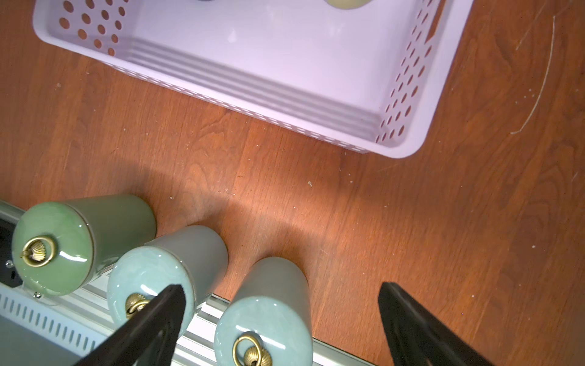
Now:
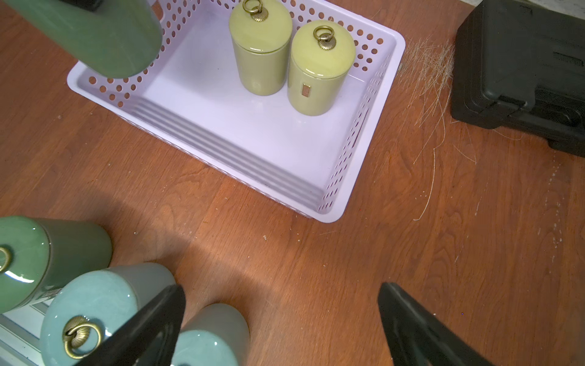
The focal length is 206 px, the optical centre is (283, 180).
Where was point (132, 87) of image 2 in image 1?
[117, 25]
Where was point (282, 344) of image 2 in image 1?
[344, 290]
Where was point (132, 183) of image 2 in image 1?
[153, 145]
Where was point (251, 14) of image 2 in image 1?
out of view
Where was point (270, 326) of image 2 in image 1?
[329, 274]
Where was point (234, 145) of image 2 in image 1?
[255, 76]
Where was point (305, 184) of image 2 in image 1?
[353, 110]
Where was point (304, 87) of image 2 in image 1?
out of view
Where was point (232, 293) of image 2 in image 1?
[283, 246]
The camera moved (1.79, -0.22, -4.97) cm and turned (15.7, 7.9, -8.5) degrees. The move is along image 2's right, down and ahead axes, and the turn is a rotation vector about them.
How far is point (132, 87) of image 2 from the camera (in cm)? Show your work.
Match in image 1: (117, 25)
Lens distortion: small, but non-square pixels can throw off triangulation
Estimated depth ~ 30.0 cm
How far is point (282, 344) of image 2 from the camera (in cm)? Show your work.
Match in image 1: (344, 290)
Lens distortion: small, but non-square pixels can throw off triangulation
Estimated depth ~ 24.7 cm
